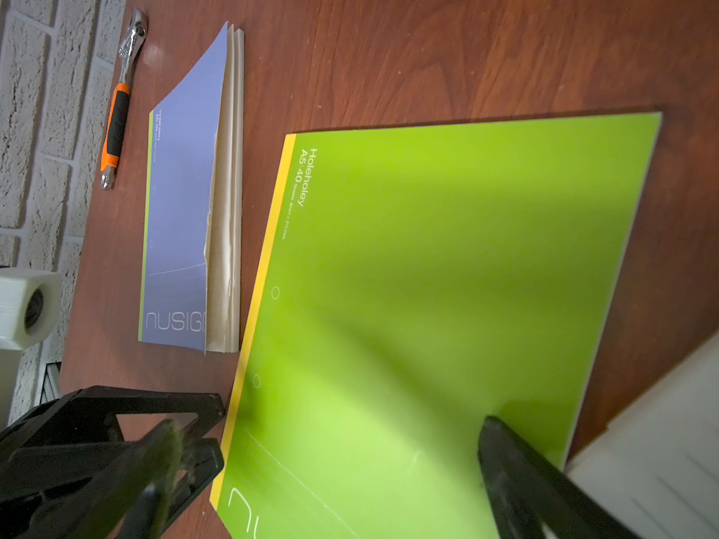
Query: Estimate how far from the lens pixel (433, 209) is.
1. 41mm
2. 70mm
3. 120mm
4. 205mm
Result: 3
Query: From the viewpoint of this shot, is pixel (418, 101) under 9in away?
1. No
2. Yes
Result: 2
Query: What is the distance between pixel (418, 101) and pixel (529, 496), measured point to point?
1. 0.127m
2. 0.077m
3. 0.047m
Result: 1
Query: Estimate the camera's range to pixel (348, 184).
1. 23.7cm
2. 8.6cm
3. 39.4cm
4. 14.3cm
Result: 4
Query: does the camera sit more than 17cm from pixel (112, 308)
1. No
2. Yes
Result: 2
